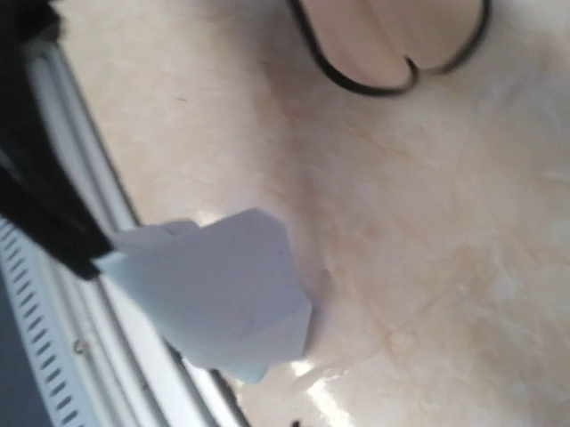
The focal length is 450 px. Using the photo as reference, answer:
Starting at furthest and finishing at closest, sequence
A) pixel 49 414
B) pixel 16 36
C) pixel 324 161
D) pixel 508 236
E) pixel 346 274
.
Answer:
pixel 49 414, pixel 324 161, pixel 346 274, pixel 508 236, pixel 16 36

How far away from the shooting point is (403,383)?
210 mm

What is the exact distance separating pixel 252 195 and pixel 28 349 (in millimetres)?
205

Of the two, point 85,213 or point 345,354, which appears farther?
point 345,354

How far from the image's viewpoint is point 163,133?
0.312 m

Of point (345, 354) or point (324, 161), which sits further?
point (324, 161)

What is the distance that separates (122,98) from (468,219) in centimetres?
26.7

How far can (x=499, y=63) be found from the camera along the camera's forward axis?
23.4 cm

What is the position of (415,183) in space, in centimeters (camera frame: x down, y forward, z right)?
(-1.6, 23.5, 7.1)

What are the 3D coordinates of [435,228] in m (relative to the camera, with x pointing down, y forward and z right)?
(0.007, 0.225, 0.079)

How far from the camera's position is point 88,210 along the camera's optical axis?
0.117 meters

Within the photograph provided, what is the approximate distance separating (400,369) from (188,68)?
9.74 inches

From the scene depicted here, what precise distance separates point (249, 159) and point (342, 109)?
6.4 cm

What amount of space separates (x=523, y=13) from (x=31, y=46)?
25.6cm

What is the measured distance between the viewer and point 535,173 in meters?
0.212

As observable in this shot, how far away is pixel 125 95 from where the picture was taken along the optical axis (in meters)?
0.340

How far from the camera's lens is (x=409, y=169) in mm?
238

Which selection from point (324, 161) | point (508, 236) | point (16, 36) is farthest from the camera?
point (324, 161)

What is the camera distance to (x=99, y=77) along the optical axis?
1.179 feet

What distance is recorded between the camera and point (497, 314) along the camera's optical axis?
0.202m

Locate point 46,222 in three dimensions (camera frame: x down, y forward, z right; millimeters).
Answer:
(2, 111, -61)

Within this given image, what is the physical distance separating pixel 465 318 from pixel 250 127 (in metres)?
0.170

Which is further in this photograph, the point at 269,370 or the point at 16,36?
the point at 269,370
